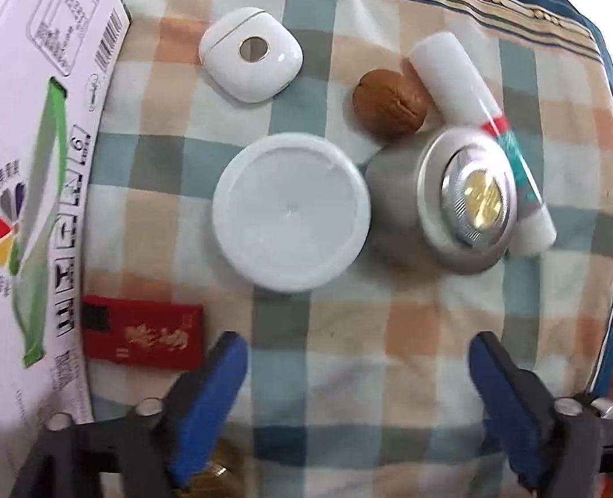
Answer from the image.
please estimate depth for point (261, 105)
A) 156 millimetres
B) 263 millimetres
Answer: A
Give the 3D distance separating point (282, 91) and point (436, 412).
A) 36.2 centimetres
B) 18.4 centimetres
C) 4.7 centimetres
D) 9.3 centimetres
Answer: B
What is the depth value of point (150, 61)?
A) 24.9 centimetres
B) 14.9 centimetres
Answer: B
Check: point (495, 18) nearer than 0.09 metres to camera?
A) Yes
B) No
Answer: B
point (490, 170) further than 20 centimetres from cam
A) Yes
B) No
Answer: B
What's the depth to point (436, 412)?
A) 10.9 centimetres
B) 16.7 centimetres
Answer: B
